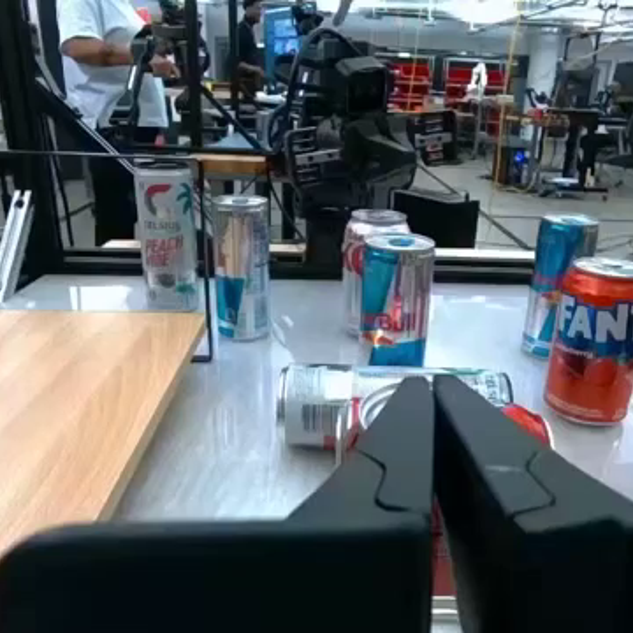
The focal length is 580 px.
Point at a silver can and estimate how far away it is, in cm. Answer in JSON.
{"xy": [241, 210], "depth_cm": 51.4}
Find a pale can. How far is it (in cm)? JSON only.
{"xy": [164, 181], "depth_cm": 43.7}
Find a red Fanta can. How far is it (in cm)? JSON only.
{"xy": [605, 308], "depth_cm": 40.8}
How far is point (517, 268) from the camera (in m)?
0.85
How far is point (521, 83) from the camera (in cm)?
437.4
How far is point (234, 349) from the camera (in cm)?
55.5
